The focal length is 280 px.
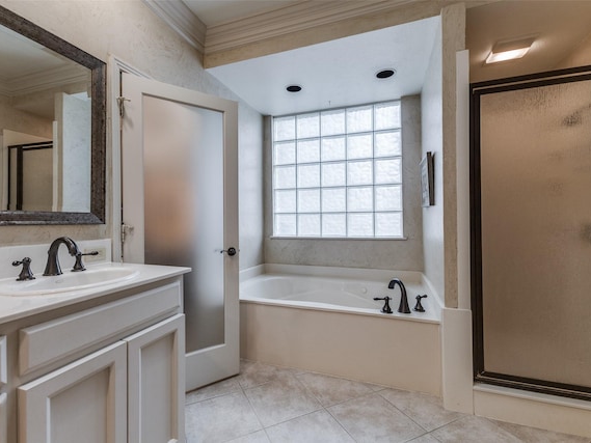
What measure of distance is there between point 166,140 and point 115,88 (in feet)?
1.24

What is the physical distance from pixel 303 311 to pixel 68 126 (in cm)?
184

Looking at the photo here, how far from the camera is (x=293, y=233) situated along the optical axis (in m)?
3.47

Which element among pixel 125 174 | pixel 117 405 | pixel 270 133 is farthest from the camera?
pixel 270 133

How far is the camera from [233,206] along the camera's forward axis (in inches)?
81.6

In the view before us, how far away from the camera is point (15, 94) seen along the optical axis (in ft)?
3.82

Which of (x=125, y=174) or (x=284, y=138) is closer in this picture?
(x=125, y=174)

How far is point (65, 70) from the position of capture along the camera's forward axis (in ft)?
4.42

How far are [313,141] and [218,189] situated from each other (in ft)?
5.72

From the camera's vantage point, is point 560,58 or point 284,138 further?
point 284,138

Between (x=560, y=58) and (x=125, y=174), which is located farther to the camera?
(x=560, y=58)

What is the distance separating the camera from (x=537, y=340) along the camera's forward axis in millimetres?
1669

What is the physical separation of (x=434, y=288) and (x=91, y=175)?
7.81 feet

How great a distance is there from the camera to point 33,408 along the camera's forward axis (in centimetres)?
70

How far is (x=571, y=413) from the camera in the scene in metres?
1.58

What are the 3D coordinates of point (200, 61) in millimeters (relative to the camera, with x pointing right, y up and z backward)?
(-802, 1347, -2350)

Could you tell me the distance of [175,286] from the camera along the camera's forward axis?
1268 millimetres

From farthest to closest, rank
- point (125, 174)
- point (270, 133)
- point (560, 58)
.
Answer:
point (270, 133) → point (560, 58) → point (125, 174)

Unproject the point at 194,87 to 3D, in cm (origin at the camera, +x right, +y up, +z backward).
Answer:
(-83, 109, -227)

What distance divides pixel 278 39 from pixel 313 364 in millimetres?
2486

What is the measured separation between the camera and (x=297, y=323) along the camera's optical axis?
2.17 metres

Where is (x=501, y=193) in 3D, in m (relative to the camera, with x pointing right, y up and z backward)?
(1.18, 0.16, -1.69)

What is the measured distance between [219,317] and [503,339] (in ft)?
5.82
